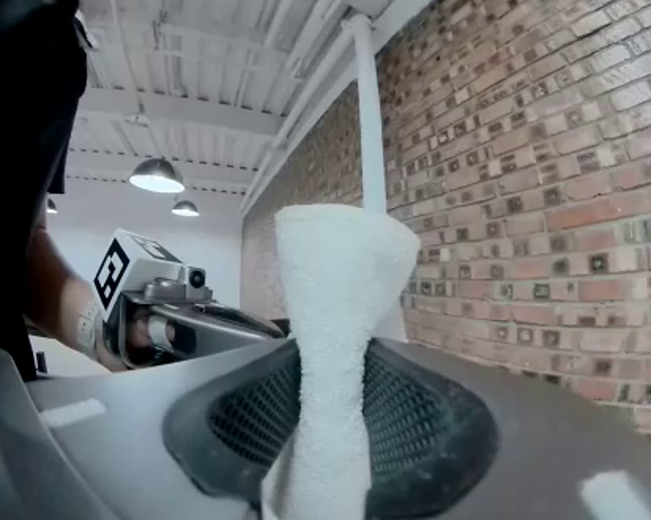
camera-nearest of pixel (257, 142) and the cloth located at (331, 347): The cloth located at (331, 347)
depth of pixel (498, 284): 23.5in
depth to pixel (377, 297): 4.3in
estimated 3D distance, pixel (175, 96) to the cloth located at (331, 347): 114.2in
pixel (175, 96) depth value: 73.7in
